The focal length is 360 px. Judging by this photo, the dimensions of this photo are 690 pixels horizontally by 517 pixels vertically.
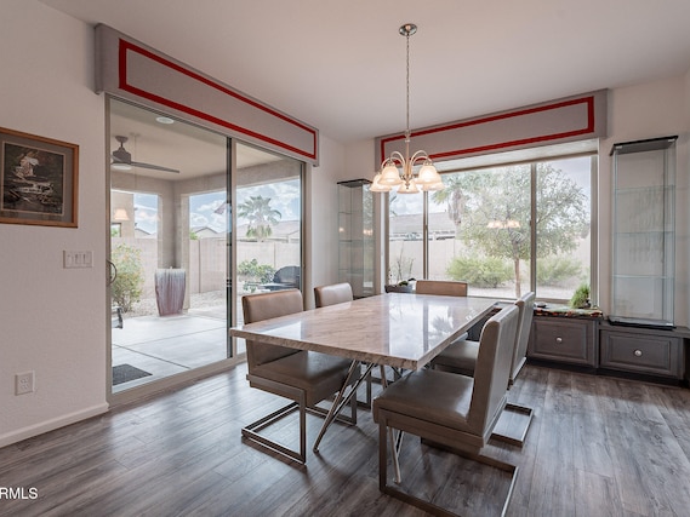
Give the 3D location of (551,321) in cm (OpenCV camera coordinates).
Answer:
(203, 62, 358)

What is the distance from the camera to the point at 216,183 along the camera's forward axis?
3517mm

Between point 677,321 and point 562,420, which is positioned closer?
point 562,420

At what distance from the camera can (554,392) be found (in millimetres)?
2999

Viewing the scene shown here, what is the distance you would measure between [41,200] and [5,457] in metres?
1.52

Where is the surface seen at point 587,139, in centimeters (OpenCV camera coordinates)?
(241, -118, 363)

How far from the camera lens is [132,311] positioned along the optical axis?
2.86m

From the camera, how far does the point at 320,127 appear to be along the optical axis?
4.59 meters

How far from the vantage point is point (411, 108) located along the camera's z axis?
396 centimetres

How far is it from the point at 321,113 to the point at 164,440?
3476 millimetres

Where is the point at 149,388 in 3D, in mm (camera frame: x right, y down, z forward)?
(-1576, 1046, 2870)

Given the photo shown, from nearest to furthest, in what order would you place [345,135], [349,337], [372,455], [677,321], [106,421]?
[349,337] < [372,455] < [106,421] < [677,321] < [345,135]

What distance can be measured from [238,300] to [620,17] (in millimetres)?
3791

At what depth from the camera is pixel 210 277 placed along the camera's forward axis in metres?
3.48

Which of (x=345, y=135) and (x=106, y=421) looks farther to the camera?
(x=345, y=135)

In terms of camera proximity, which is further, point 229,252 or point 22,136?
point 229,252

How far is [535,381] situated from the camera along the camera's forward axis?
3252mm

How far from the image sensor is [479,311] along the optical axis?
2.45 meters

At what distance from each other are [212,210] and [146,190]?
25.1 inches

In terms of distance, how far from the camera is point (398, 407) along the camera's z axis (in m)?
1.66

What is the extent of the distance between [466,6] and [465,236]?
280 centimetres

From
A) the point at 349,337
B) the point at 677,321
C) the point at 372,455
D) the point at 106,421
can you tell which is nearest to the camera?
the point at 349,337

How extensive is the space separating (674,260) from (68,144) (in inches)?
193
